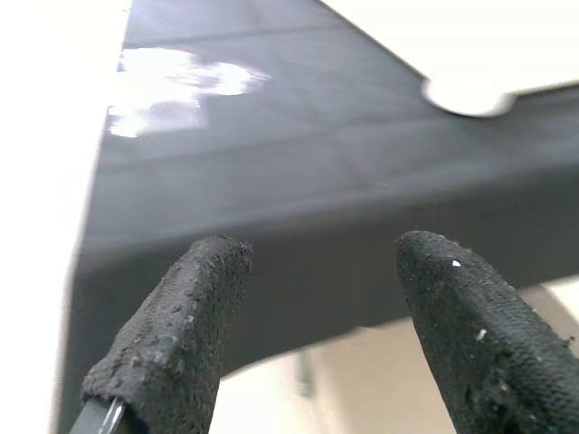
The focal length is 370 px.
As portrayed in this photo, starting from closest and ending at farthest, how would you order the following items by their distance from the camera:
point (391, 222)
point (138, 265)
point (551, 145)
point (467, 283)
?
1. point (467, 283)
2. point (138, 265)
3. point (391, 222)
4. point (551, 145)

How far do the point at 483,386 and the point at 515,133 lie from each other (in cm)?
26.8

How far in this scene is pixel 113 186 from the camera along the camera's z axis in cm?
21.1

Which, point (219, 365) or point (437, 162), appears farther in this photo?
point (437, 162)

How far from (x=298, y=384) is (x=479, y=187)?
691 millimetres

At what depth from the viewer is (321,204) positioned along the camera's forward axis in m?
0.21

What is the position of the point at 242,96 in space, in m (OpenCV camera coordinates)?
(-0.042, -0.097, 0.292)

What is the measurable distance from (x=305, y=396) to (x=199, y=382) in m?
0.80

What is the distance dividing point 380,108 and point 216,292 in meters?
0.25

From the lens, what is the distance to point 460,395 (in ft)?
0.22

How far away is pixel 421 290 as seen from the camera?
85 mm

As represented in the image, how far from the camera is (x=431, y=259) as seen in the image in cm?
8.1

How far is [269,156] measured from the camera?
0.24 m

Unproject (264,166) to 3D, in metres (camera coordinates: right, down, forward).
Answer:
(-0.019, -0.033, 0.233)

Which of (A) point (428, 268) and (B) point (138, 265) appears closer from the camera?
(A) point (428, 268)

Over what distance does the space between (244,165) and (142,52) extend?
0.640 feet

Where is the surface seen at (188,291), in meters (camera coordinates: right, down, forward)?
(-0.020, 0.013, 0.068)

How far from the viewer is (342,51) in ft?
1.19

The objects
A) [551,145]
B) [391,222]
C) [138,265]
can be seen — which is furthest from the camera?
[551,145]

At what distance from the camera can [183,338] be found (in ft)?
0.20

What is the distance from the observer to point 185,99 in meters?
0.28

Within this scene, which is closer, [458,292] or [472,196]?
[458,292]

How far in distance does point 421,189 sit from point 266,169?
97 millimetres
